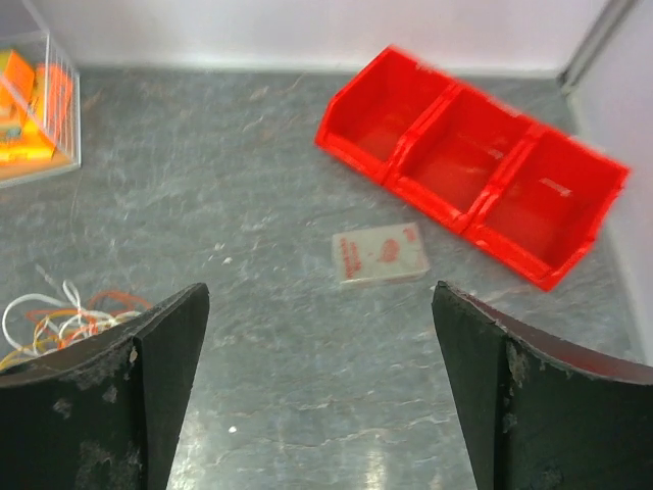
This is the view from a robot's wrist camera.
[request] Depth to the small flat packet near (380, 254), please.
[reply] about 49.3 cm
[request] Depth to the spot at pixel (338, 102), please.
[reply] about 54.1 cm
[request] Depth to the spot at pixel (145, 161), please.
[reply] about 59.2 cm
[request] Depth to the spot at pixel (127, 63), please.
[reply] about 68.3 cm
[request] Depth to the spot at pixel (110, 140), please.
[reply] about 61.0 cm
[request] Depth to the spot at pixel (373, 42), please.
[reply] about 65.4 cm
